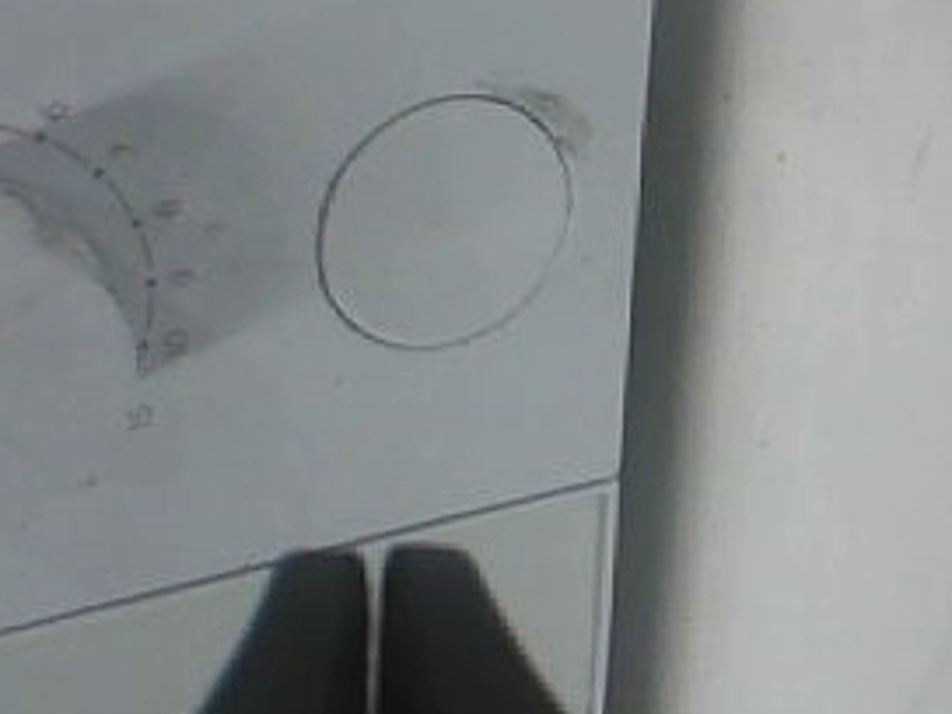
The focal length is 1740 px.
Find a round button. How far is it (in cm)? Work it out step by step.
Pixel: (442, 218)
Edge pixels: (362, 330), (528, 117)
Apparent size = √((528 − 362)² + (330 − 117)²) = 270 px
True size ≈ 3.5 cm
Depth = focal length × true size / apparent size = 1740 × 3.5 / 270 = 22.6 cm
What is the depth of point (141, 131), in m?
0.20
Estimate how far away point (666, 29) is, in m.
0.25
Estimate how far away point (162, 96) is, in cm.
20.2
